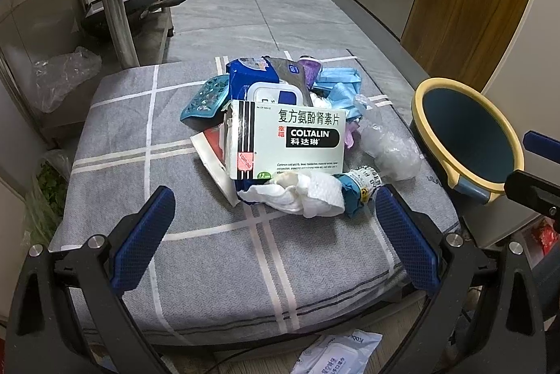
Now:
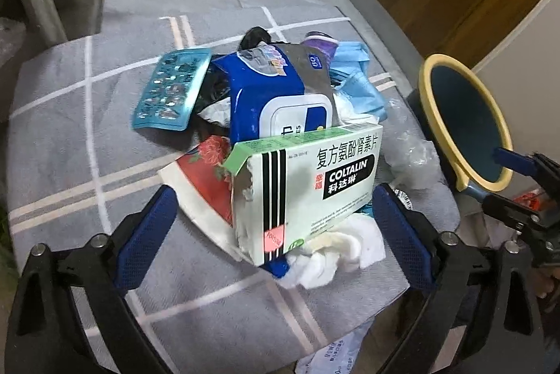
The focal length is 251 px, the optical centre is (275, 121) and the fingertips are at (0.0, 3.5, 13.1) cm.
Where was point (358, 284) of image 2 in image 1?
[332, 251]
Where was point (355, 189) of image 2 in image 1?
[320, 152]
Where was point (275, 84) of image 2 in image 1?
[258, 75]
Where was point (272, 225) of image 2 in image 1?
[244, 149]
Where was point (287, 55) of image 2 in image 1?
[271, 62]
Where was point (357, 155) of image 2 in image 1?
[317, 124]
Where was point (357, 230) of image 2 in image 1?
[312, 174]
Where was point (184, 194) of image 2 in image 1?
[204, 151]
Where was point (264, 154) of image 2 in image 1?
[241, 102]
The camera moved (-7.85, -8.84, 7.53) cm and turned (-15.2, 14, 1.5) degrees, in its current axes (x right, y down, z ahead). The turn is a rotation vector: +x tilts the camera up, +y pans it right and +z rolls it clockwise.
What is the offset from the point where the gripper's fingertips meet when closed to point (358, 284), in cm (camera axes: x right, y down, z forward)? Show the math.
Same point in image 1: (332, 251)
Lens distortion: too large to triangulate
Estimated depth ≈ 19.5 cm
Right of the camera ≈ 8.0 cm
Down from the camera ≈ 15.7 cm
From the fingertips = (right, down, depth) − fingertips = (8.0, 15.7, 19.5) − (0.0, 3.5, 13.1) = (8.0, 12.2, 6.4) cm
Between the fingers? no
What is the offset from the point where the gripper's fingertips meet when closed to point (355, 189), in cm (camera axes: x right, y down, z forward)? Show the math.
Same point in image 1: (320, 152)
Lens distortion: small
Without the rotation = (320, 152) rotated by (15.2, -14, -1.5) degrees = (258, 84)
Parallax in y = 84 − 189 = -105 px
Pixels from centre = 84 − 121 = -37 px
Depth = (focal length × move down − pixels from centre × move ahead) / parallax = (251 × (-8.84) − (-37) × 7.53) / (-105) = (-2218.84 − (-278.61)) / (-105) = -1940.23 / (-105) = 18.5 cm
Right of the camera ≈ 6.3 cm
Down from the camera ≈ 5.3 cm
From the fingertips = (right, down, depth) − fingertips = (6.3, 5.3, 18.5) − (0.0, 3.5, 13.1) = (6.3, 1.8, 5.4) cm
Between the fingers? no
